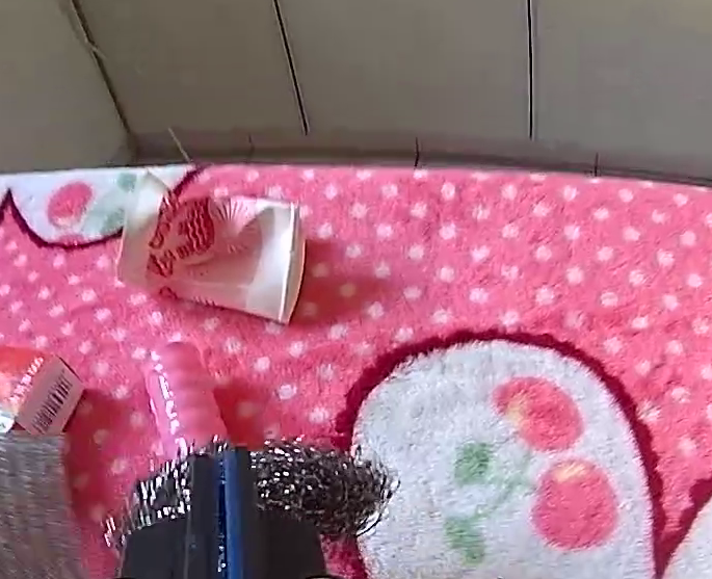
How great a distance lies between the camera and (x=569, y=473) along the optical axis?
20.8 cm

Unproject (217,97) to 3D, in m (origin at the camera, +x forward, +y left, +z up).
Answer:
(1.119, 0.243, 0.354)

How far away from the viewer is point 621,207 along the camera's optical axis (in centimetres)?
27.5

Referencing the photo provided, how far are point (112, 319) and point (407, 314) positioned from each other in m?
0.135

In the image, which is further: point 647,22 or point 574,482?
point 647,22

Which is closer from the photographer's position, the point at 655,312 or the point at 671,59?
the point at 655,312

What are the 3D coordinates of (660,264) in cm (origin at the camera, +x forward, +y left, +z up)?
(25.6, -13.4, 1.1)

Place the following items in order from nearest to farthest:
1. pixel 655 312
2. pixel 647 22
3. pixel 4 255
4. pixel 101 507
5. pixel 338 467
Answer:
pixel 338 467 < pixel 101 507 < pixel 655 312 < pixel 4 255 < pixel 647 22

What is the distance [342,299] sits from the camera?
0.896ft

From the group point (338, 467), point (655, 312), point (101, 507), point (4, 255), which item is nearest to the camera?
point (338, 467)

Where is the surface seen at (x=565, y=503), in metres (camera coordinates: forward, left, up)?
(0.200, -0.074, -0.070)

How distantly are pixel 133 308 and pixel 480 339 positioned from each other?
0.157 m

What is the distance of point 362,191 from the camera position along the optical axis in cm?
30.4

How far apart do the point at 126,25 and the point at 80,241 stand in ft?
2.878

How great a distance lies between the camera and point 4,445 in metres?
0.190

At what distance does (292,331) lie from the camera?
10.42 inches

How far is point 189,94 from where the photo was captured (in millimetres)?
1127

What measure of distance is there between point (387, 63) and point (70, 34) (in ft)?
1.854

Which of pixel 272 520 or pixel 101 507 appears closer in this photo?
pixel 272 520

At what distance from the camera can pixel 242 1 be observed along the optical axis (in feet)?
3.153

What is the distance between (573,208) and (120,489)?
0.226 meters

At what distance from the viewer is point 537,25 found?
889mm

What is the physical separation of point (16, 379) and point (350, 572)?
5.93 inches
